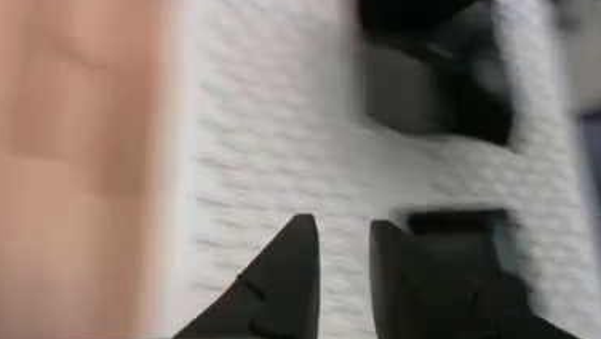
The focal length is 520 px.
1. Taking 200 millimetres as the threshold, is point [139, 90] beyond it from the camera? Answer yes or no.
yes
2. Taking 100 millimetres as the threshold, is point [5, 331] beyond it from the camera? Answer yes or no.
yes
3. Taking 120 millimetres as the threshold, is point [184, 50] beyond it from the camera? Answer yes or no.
yes
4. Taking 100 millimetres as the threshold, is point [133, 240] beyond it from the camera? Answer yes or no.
yes
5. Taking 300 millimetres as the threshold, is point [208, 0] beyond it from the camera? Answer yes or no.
no
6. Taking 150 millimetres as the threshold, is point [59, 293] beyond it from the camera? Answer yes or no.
yes
